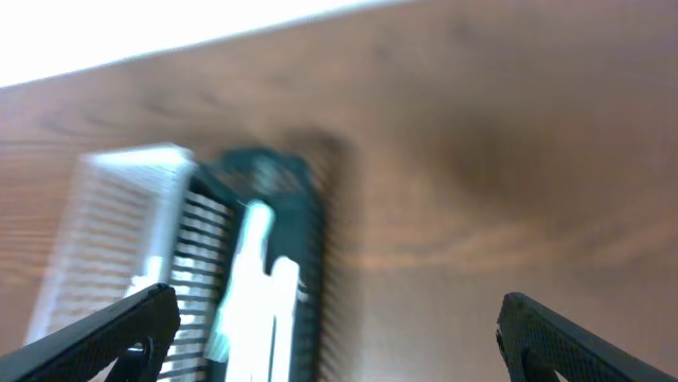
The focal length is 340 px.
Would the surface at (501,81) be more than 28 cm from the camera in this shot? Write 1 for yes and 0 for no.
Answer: 1
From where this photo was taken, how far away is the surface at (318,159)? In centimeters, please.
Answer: 38.7 cm
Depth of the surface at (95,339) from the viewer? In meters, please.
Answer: 0.068 m
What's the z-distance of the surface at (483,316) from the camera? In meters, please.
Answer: 0.291 m
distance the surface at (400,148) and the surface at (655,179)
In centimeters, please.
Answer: 21.9 cm
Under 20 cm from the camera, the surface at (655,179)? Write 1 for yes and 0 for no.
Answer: 0
